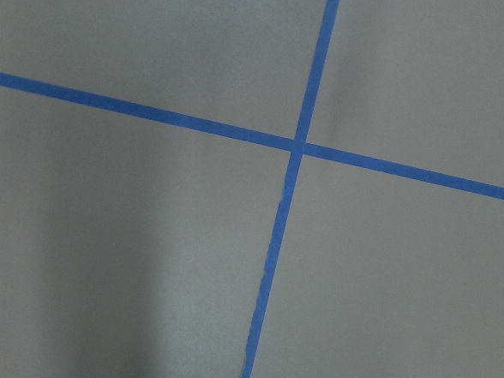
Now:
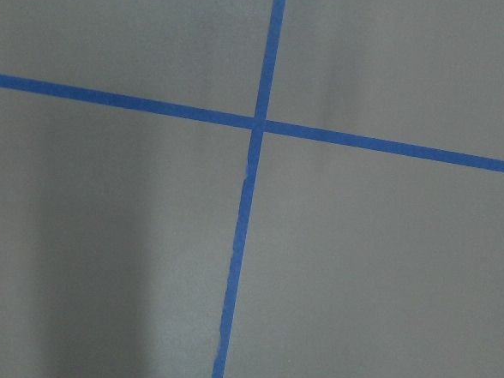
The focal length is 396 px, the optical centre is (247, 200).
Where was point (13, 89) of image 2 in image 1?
[54, 98]
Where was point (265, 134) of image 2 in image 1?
[304, 156]
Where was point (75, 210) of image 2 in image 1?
[110, 223]
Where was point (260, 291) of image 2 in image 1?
[288, 313]
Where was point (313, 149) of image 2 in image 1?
[351, 174]
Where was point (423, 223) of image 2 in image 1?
[455, 254]
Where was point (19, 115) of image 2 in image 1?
[59, 124]
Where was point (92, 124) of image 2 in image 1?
[131, 138]
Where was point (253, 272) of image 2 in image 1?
[282, 293]
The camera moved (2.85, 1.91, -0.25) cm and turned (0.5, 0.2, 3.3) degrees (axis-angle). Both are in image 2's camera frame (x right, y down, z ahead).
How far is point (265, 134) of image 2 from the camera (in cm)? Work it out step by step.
Same point in image 1: (304, 156)
Lens distortion: small
With the camera's turn undone = (304, 156) rotated by (-0.5, -0.2, -3.3) degrees = (300, 156)
Shift in x = 300 - 265 = 35 px
Pixels from centre = 300 - 247 = 53 px
Depth = (focal length * move right - pixels from centre * move ahead) / shift = (396 * 2.85 - 53 * (-0.25)) / 35 = (1128.6 - (-13.25)) / 35 = 1141.85 / 35 = 32.6 cm
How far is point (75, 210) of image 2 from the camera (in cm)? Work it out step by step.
Same point in image 1: (110, 223)
Lens distortion: small
With the camera's turn undone = (110, 223) rotated by (-0.5, -0.2, -3.3) degrees = (110, 234)
Shift in x = 110 - 75 = 35 px
Pixels from centre = 110 - 247 = -137 px
Depth = (focal length * move right - pixels from centre * move ahead) / shift = (396 * 2.85 - (-137) * (-0.25)) / 35 = (1128.6 - 34.25) / 35 = 1094.35 / 35 = 31.3 cm
